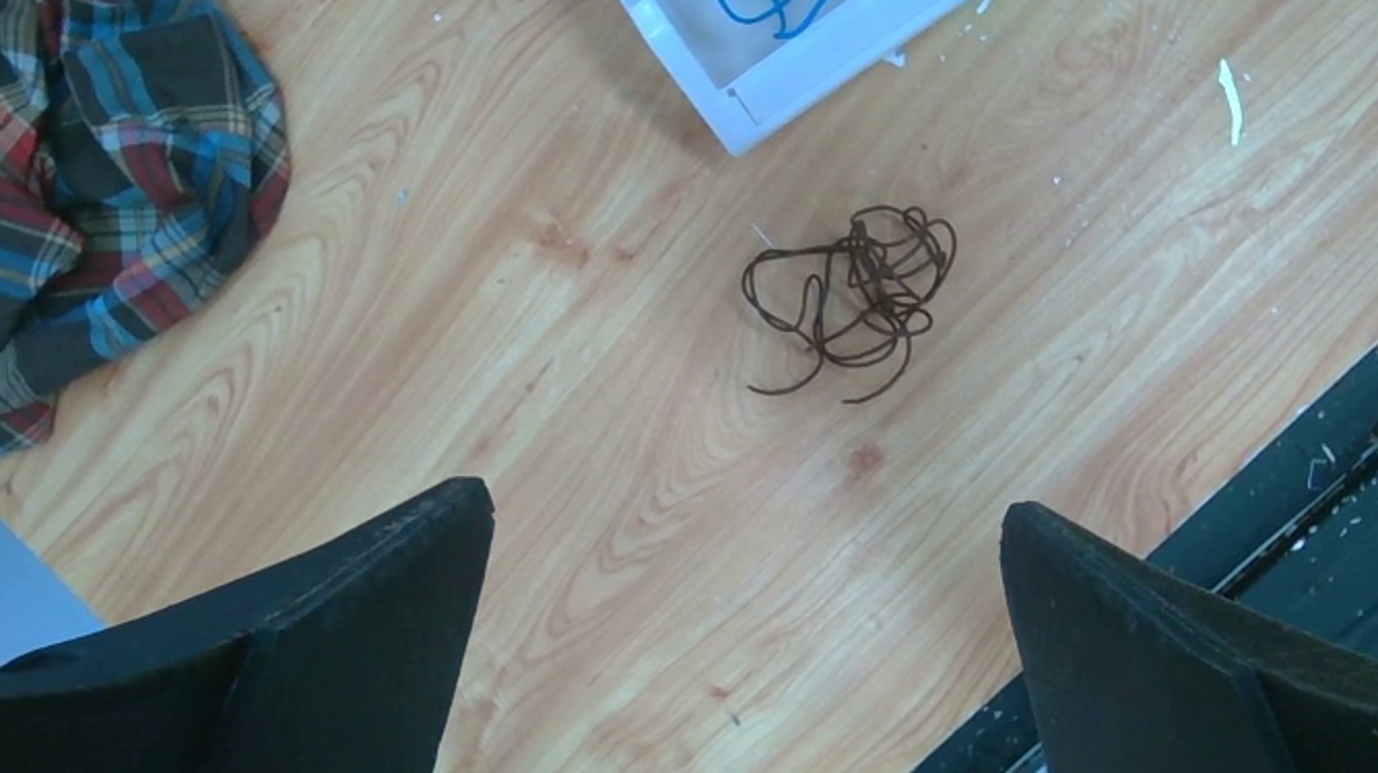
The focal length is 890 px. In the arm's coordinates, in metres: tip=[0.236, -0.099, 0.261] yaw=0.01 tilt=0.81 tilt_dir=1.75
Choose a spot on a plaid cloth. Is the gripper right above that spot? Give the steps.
Plaid cloth: at (71, 128)
Spot straight below the gripper: (849, 397)
Gap right in the picture ≈ -0.367 m
Gap up in the picture ≈ 0.118 m
Picture right, in the arm's axes = (cos(yaw), sin(yaw)) = (cos(0.01), sin(0.01)) = (1.000, 0.010)
Picture up, in the arm's axes = (-sin(yaw), cos(yaw)) = (-0.010, 1.000)
Move = gap right × picture right + gap up × picture up = -0.367 × (1.000, 0.010) + 0.118 × (-0.010, 1.000) = (-0.368, 0.114) m
New position = tip + move = (0.236, -0.099) + (-0.368, 0.114) = (-0.132, 0.015) m
Length of the move = √((-0.368)² + 0.114²) = 0.385 m
Lined up (within 0.02 m)? 0.385 ≥ 0.02, so no
